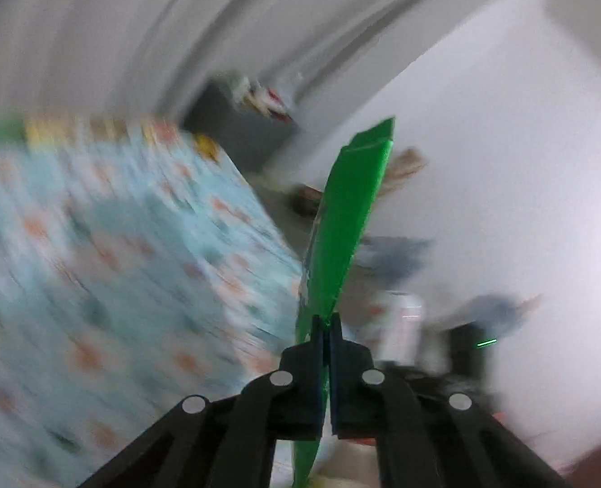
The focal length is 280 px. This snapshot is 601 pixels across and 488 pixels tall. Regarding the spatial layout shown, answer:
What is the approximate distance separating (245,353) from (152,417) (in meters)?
0.138

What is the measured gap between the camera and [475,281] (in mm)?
1710

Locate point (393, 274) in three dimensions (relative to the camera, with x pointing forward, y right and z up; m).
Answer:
(1.846, 0.642, -0.207)

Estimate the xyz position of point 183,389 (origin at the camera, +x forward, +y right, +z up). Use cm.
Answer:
(22.7, -11.7, -13.9)

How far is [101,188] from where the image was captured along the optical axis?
298 millimetres

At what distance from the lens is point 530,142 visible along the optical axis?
137.6 centimetres

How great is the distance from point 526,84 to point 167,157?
2354 mm

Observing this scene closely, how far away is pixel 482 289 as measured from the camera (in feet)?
5.526

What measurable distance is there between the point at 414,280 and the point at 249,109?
161.2cm

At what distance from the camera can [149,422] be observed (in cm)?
18.2

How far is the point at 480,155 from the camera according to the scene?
5.229 ft

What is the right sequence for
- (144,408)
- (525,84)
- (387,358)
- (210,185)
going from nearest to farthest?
(144,408), (387,358), (210,185), (525,84)

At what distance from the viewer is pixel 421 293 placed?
1.928 m

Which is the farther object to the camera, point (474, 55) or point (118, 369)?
point (474, 55)

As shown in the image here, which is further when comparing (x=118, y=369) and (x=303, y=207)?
(x=303, y=207)

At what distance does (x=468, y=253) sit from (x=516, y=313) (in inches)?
21.95

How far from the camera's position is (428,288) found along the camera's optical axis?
189.9cm

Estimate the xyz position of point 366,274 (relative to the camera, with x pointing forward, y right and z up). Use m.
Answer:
(1.884, 0.458, -0.211)

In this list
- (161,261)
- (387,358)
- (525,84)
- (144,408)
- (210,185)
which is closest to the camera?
(144,408)

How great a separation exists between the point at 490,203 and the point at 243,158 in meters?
1.646

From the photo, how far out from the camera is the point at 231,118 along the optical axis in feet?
3.688

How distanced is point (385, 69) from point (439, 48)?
38.7 cm

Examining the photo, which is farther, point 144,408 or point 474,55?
point 474,55
